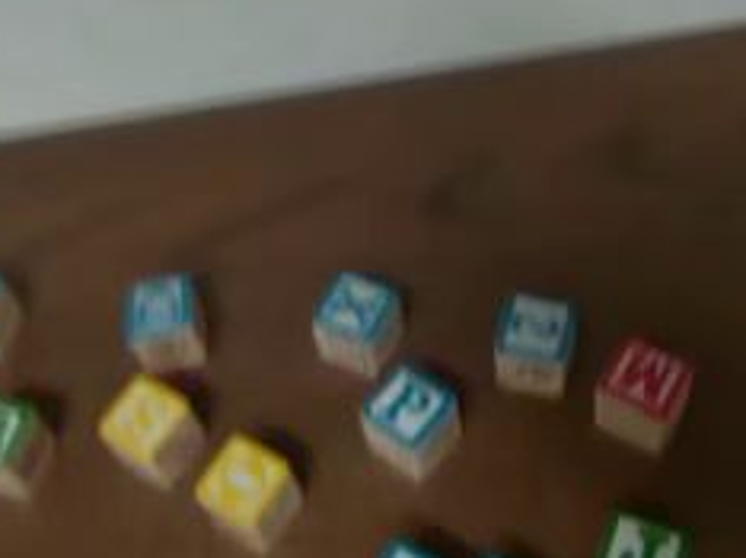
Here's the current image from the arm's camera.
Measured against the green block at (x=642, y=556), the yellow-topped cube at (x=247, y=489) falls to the left in the image.
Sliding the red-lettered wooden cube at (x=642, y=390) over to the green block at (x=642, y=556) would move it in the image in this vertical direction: down.
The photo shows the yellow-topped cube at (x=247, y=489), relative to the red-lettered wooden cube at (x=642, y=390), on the left.
